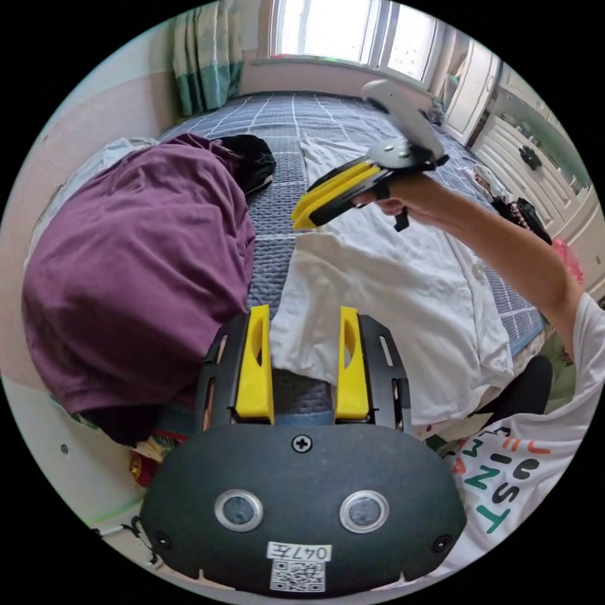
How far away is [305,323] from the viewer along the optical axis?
0.692 feet

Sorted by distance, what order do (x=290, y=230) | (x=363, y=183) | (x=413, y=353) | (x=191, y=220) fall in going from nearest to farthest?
(x=363, y=183) → (x=191, y=220) → (x=413, y=353) → (x=290, y=230)

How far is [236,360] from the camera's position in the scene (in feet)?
0.259

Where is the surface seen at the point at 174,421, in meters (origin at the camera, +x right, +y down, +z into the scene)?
(-0.165, 0.143, 0.156)

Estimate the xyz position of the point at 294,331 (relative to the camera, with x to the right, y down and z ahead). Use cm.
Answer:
(-1.3, 2.8, 20.3)

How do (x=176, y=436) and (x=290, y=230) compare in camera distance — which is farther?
(x=290, y=230)

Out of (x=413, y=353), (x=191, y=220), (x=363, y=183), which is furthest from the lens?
(x=413, y=353)

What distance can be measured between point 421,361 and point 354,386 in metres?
0.210

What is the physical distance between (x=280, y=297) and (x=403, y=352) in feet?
0.612

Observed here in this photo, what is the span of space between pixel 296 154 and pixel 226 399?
0.545 meters

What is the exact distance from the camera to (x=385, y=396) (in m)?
0.066

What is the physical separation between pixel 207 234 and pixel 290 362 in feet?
0.577

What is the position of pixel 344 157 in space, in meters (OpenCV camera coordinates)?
(0.109, -0.423, 0.389)

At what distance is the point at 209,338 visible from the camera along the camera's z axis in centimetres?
15.0

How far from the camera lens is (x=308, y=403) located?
7.43 inches

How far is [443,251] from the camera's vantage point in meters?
0.292

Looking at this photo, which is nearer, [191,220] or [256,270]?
[191,220]

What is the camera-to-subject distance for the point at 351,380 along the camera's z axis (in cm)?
7.3

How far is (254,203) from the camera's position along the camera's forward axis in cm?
29.6

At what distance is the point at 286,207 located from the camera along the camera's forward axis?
0.969 feet

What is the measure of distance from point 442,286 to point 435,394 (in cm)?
18.3

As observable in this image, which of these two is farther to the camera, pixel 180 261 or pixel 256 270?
pixel 256 270

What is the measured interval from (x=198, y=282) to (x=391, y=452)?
7.48 inches
